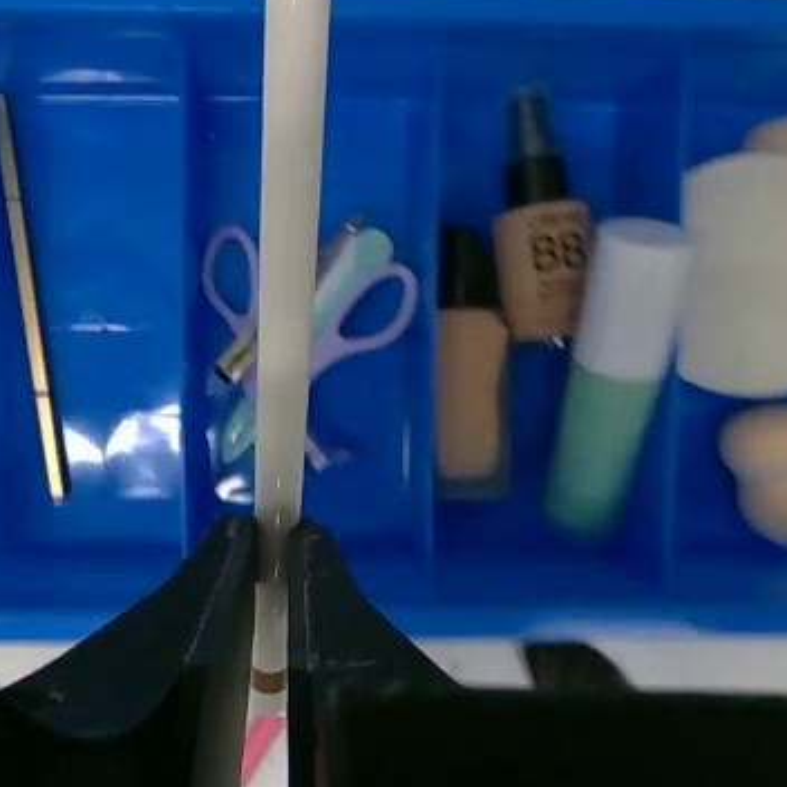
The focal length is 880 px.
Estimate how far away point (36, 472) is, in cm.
34.3
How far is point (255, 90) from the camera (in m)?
0.323
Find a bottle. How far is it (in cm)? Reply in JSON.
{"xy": [539, 233], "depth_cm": 30.6}
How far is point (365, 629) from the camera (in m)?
0.095
